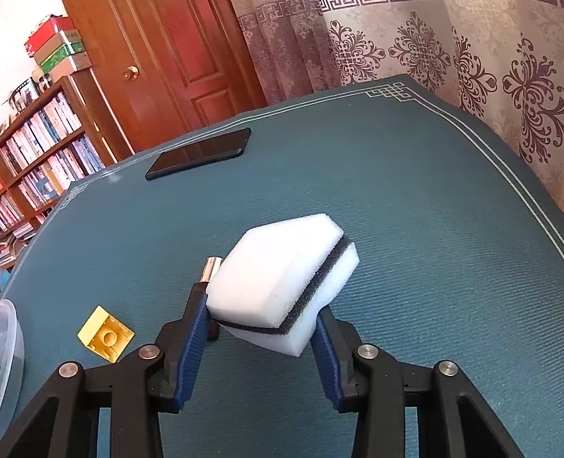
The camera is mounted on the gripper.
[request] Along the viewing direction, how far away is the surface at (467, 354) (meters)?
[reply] 0.113
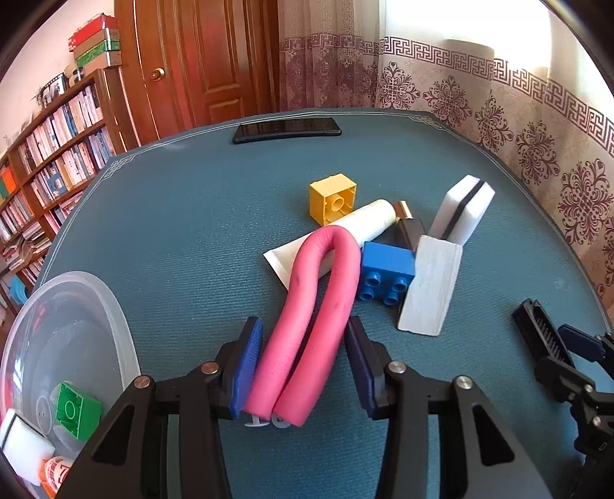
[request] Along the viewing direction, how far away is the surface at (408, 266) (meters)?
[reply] 0.122
